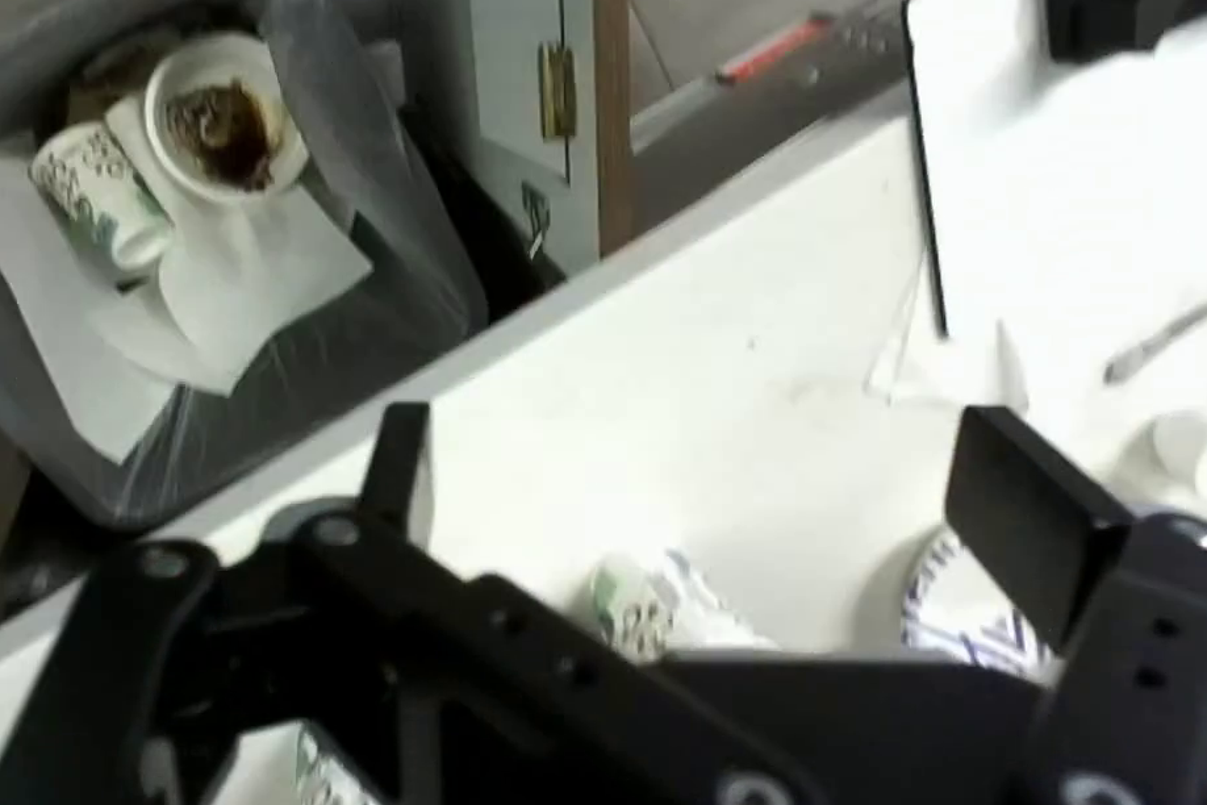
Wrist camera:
[INFO] object width the white patterned cup located at 83,172 (centimetres): 7.6
[INFO] the white patterned cup located at 83,172 length estimate (centimetres): 14.1
[INFO] depth reading for the white patterned cup located at 83,172 (centimetres): 85.9
